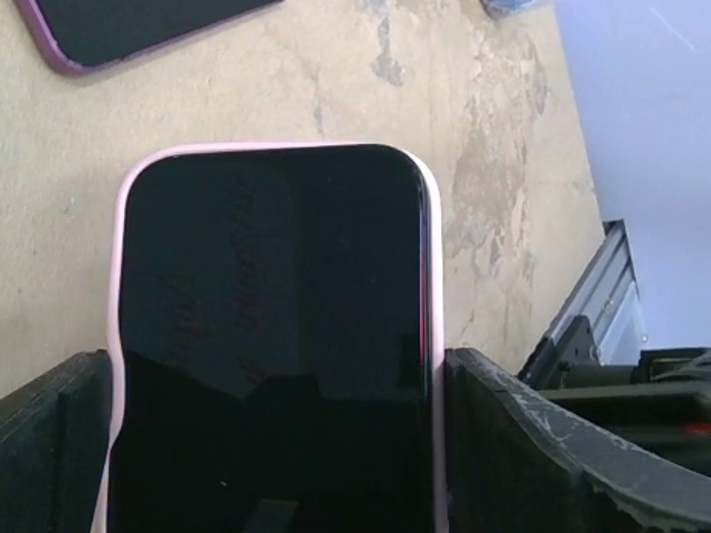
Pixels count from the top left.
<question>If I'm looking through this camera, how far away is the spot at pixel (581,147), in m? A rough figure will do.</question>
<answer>About 0.69 m</answer>
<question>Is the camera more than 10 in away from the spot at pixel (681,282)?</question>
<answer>Yes</answer>
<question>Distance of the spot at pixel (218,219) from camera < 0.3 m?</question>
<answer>Yes</answer>
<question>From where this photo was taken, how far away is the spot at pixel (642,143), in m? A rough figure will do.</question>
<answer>About 0.71 m</answer>
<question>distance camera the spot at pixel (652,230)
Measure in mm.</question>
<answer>About 745 mm</answer>
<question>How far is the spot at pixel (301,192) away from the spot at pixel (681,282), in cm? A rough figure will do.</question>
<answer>About 72 cm</answer>
